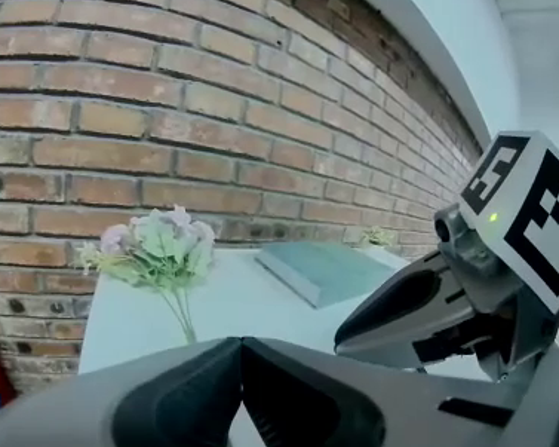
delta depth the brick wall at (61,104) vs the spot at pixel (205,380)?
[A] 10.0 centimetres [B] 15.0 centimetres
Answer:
[B] 15.0 centimetres
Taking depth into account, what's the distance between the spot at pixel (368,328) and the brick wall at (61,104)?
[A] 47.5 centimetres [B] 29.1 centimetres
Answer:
[A] 47.5 centimetres
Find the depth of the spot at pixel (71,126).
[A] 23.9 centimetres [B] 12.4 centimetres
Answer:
[A] 23.9 centimetres
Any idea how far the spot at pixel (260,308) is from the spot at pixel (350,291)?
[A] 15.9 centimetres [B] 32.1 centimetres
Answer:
[A] 15.9 centimetres
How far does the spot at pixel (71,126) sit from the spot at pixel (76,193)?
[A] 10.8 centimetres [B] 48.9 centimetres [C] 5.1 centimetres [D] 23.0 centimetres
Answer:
[A] 10.8 centimetres
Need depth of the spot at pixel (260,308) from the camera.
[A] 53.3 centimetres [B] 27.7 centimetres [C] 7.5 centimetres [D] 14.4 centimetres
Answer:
[B] 27.7 centimetres
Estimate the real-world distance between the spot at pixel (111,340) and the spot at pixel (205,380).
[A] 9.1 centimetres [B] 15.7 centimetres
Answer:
[B] 15.7 centimetres
